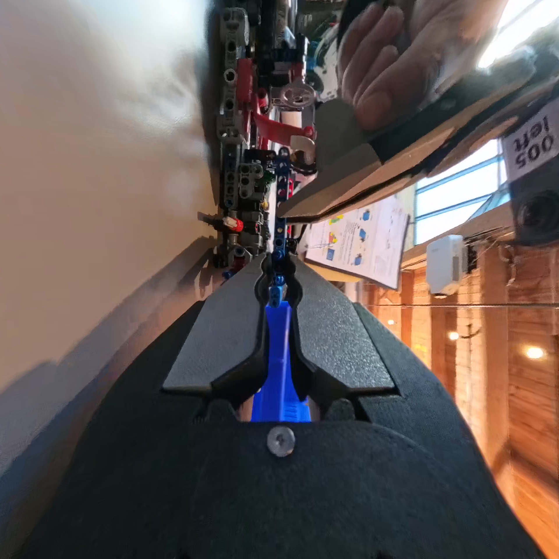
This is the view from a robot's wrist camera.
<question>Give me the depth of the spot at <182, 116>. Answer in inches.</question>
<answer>4.2 in</answer>
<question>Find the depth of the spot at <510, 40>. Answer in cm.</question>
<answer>359.5 cm</answer>
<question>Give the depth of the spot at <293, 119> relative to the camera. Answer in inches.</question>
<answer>16.4 in</answer>
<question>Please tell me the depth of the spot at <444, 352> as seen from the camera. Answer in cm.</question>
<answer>418.5 cm</answer>
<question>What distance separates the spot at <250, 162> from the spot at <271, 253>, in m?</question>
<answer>0.065 m</answer>
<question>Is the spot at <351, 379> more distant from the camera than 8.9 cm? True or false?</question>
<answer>False</answer>
